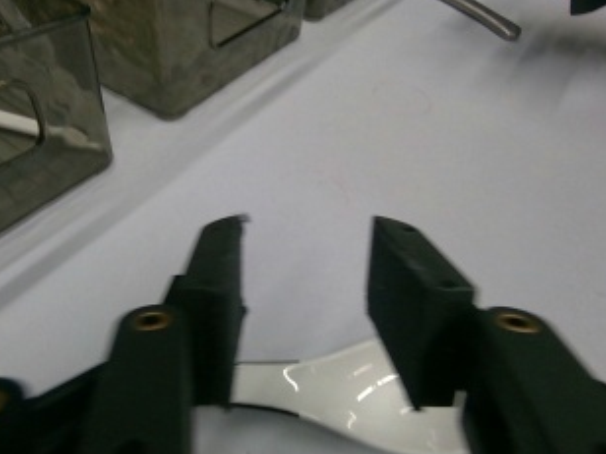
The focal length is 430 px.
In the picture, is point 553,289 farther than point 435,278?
Yes

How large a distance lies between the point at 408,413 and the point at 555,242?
0.438 feet

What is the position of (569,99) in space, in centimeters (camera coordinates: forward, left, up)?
(32.8, -19.5, 9.4)

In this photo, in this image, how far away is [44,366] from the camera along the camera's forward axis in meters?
0.145

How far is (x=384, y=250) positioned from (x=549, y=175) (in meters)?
0.214

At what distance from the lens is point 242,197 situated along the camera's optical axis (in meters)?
0.214

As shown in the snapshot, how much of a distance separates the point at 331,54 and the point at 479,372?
0.296 metres

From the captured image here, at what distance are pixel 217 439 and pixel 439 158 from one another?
0.195m

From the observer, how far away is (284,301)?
7.03 inches

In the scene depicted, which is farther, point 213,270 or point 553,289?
point 553,289

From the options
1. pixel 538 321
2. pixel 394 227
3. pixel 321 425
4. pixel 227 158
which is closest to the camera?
pixel 538 321

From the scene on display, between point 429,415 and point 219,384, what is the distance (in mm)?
98

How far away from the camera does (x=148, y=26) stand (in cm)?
20.2

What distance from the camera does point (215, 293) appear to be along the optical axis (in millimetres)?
72

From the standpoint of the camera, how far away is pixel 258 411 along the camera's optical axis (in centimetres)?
14.9

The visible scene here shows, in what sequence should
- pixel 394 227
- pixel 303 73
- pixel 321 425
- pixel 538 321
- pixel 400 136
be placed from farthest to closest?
pixel 303 73 > pixel 400 136 > pixel 321 425 > pixel 394 227 > pixel 538 321

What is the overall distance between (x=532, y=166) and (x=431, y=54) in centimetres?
13.2

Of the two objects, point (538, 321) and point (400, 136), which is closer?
point (538, 321)

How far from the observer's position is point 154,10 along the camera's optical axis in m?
0.194

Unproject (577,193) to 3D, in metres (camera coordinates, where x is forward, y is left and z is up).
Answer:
(0.255, -0.156, 0.019)

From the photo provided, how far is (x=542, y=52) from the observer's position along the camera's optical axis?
1.232ft

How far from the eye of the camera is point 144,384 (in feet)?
0.177

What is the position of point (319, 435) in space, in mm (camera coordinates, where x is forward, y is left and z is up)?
(147, -5, -72)
